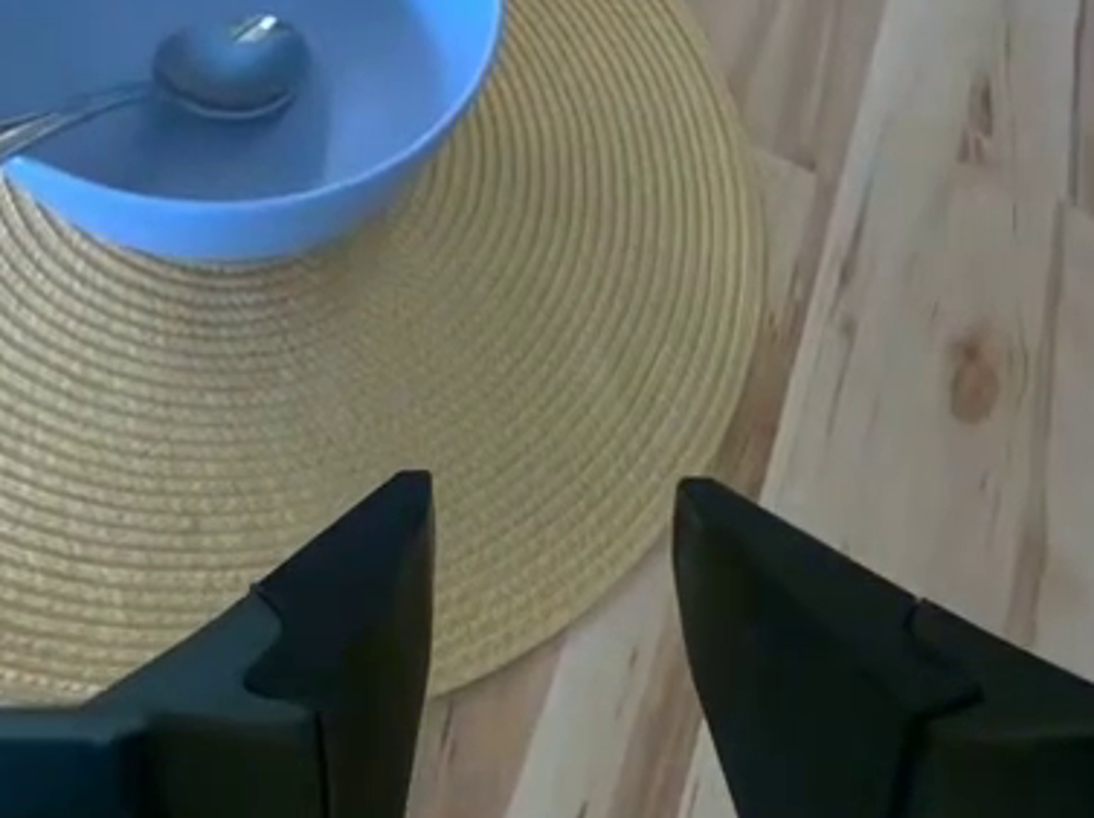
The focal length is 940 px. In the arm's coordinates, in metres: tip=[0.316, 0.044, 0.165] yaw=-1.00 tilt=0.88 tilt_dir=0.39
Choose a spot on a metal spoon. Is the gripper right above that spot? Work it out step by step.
Metal spoon: at (18, 131)
Going straight down, the gripper lands at: (394, 727)
Offset right in the image ≈ -0.100 m
Offset up in the image ≈ 0.106 m
Image right, in the arm's axes = (cos(yaw), sin(yaw)) = (cos(-1.00), sin(-1.00)) = (0.540, -0.841)
Image up, in the arm's axes = (-sin(yaw), cos(yaw)) = (0.841, 0.540)
Move = offset right * image right + offset up * image up = -0.100 * (0.540, -0.841) + 0.106 * (0.841, 0.540) = (0.035, 0.141) m
New position = tip + move = (0.316, 0.044) + (0.035, 0.141) = (0.351, 0.185) m
Length of the move = sqrt(0.035^2 + 0.141^2) = 0.145 m
Lined up (within 0.02 m)? 0.145 >= 0.02, so no
